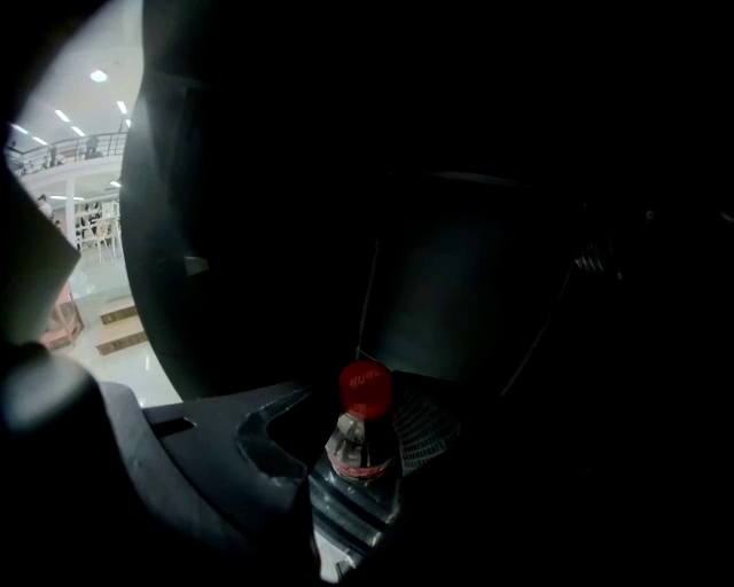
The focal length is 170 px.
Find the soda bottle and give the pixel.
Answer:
(359,440)

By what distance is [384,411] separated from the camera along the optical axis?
0.071 meters
